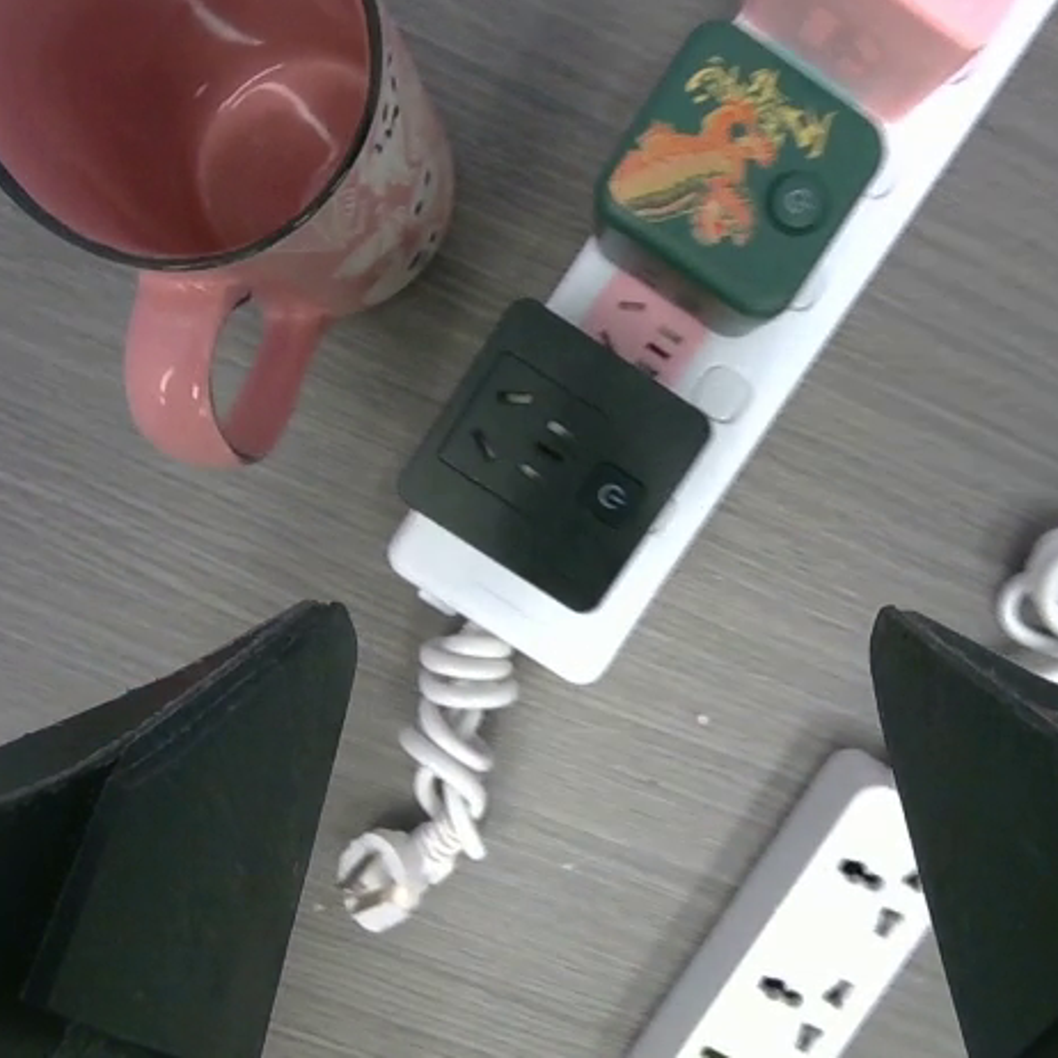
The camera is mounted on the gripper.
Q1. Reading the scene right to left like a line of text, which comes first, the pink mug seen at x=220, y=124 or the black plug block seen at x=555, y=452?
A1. the black plug block

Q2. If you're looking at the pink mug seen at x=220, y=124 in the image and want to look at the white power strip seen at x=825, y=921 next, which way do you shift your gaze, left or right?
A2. right

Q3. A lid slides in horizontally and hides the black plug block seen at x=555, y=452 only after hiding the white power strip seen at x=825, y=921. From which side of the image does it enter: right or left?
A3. right

